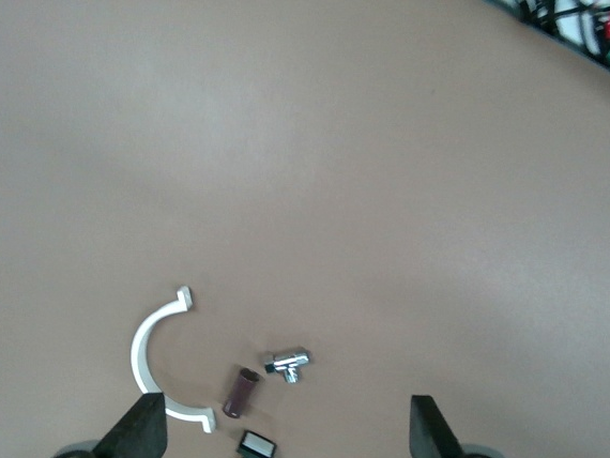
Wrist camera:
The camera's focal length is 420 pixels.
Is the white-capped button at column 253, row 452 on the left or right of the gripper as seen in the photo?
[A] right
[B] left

B

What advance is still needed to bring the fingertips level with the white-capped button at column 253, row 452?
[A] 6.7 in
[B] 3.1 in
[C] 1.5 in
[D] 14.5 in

D

